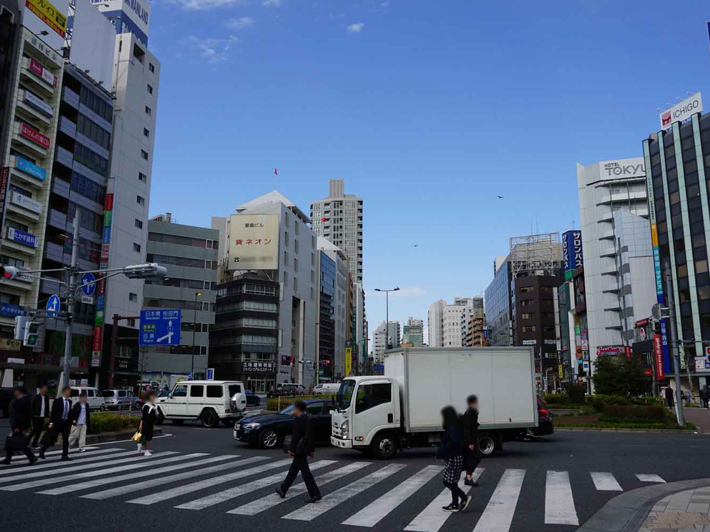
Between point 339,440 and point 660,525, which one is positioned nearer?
point 660,525

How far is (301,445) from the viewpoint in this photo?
33.5 ft

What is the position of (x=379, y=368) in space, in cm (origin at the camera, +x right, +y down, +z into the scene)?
(268, 1120, 6217)

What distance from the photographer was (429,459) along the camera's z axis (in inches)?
651

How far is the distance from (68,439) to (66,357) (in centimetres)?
648

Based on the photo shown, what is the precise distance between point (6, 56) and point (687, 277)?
75083 mm

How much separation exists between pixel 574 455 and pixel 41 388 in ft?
50.9

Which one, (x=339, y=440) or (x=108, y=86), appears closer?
(x=339, y=440)

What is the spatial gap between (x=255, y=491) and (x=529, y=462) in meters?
8.14

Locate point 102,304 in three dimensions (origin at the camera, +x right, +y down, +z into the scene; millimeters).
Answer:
(-26493, 4003, 60838)

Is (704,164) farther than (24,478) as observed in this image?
Yes

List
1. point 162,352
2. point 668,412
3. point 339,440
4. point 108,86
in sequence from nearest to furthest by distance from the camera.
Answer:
point 339,440 < point 668,412 < point 108,86 < point 162,352

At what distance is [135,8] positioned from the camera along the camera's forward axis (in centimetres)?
7682

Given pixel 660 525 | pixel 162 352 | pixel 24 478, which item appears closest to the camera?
pixel 660 525

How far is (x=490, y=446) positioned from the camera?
16.9m

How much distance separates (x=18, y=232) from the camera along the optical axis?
49830mm

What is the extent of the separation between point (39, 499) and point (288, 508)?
4433 millimetres

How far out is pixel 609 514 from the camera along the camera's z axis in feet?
30.0

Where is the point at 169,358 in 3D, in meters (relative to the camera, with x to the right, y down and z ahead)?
(-25.22, 12.56, 78.47)

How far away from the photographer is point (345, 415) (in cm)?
1618

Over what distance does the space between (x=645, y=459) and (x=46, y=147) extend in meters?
55.6

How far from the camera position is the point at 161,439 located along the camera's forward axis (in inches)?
870

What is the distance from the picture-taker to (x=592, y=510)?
31.7 ft
